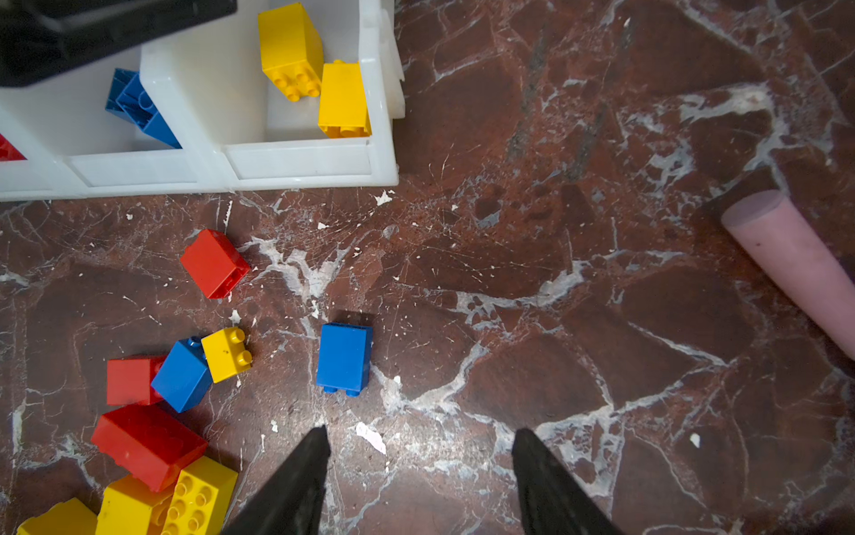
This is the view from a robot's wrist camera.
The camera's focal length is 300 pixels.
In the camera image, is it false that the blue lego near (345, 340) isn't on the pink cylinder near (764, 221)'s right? No
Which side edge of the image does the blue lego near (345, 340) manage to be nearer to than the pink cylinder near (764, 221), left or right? Left
